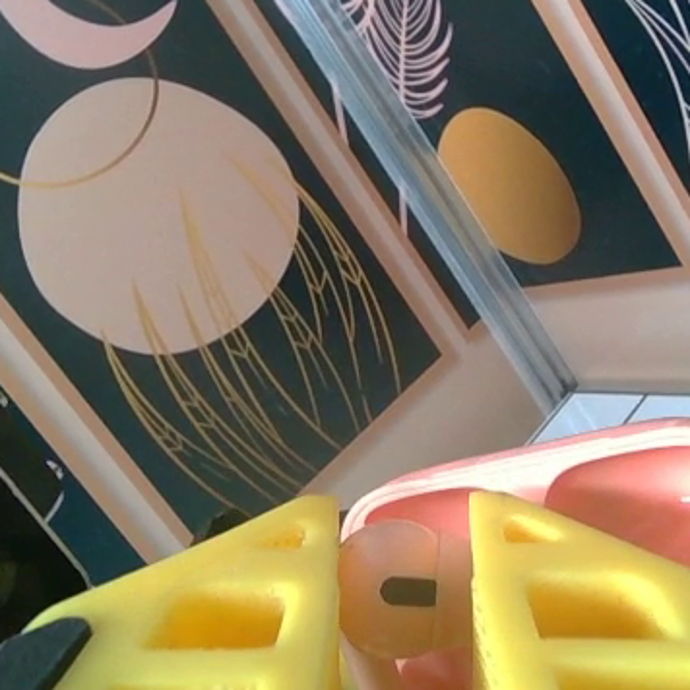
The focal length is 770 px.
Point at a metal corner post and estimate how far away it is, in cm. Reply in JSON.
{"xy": [355, 94], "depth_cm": 80.3}
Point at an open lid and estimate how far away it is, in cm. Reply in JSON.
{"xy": [644, 493], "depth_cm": 9.5}
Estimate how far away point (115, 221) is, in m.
0.677
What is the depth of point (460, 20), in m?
0.677
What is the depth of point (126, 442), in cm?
65.8
